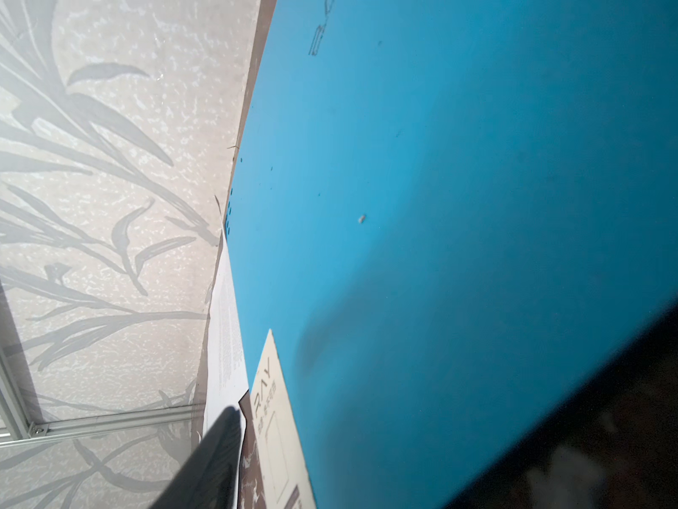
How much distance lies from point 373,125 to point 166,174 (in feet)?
1.48

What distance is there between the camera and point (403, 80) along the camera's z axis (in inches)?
3.24

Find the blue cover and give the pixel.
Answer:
(459, 221)

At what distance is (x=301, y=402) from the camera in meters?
0.11

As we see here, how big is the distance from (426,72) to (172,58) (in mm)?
417

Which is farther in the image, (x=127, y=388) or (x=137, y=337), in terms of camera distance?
(x=127, y=388)

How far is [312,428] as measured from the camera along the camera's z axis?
103mm

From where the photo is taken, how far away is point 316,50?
142 mm

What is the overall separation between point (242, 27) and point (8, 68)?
11.08 inches

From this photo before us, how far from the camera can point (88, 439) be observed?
68.6 cm

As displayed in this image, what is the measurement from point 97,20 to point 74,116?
11.6 cm

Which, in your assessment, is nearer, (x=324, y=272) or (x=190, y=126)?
(x=324, y=272)

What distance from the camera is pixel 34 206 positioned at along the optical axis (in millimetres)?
385

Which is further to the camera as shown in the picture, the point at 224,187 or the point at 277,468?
the point at 224,187

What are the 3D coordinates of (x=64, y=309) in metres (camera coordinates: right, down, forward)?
(-0.536, 0.100, 0.498)

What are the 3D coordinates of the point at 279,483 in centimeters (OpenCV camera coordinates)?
(-2.5, 9.0, 11.8)

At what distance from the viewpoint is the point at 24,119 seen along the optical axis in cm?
32.7

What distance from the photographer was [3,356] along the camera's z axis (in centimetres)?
48.5
